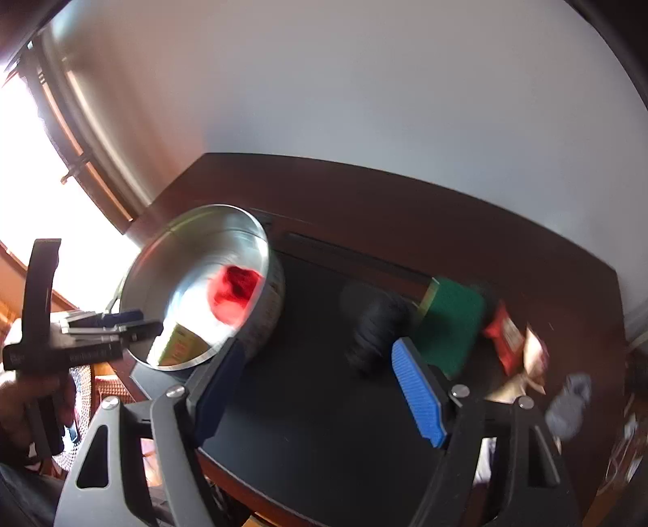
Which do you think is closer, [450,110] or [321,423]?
[321,423]

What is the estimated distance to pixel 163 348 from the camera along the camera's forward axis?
0.26 metres

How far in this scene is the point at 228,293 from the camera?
10.72 inches

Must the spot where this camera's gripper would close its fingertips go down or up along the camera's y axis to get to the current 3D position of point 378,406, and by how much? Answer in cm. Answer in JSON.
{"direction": "down", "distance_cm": 10.8}

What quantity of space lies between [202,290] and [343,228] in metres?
0.25

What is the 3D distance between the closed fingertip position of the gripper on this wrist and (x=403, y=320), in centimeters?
14.1

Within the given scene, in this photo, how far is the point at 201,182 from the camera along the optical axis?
0.57 metres

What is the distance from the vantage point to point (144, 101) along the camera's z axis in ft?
1.81

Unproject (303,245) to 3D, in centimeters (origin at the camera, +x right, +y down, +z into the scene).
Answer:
(-2.3, -4.7, 38.5)

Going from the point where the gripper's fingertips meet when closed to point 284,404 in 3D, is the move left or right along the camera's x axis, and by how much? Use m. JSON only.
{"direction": "left", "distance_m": 0.039}

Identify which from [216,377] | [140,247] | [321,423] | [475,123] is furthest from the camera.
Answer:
[140,247]

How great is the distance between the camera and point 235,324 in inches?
10.80

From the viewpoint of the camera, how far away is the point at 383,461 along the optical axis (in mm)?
207

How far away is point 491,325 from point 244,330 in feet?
0.94

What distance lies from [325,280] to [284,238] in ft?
0.35

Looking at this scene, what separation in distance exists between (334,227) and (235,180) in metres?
0.30

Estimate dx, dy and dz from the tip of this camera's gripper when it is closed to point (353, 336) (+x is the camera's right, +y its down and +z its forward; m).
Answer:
(0.042, 0.036, 0.166)

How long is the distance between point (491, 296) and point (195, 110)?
2.674 feet

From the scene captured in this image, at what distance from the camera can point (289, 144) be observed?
20.47 inches

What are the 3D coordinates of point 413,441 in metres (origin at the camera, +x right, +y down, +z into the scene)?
(0.105, 0.181, 0.214)

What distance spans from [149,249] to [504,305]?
55.7 centimetres

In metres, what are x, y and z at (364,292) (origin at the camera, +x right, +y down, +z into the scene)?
(0.062, 0.021, 0.326)

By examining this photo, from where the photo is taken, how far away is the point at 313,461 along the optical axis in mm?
219

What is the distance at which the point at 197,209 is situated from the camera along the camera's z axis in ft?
1.25

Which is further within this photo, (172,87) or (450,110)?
(172,87)

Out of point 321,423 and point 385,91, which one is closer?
point 321,423

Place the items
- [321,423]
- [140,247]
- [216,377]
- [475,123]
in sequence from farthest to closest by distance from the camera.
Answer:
[140,247]
[475,123]
[321,423]
[216,377]
